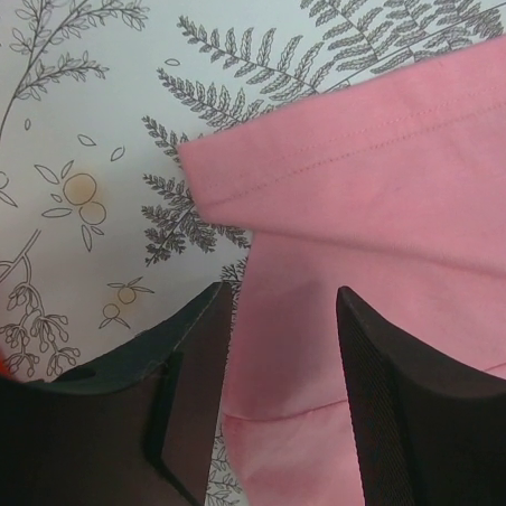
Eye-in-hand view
| left/right shift for the pink t-shirt at pixel (439, 193) (cm) | 5.9 right |
| the pink t-shirt at pixel (439, 193) approach-axis distance ahead of gripper (cm) | 3.8 |
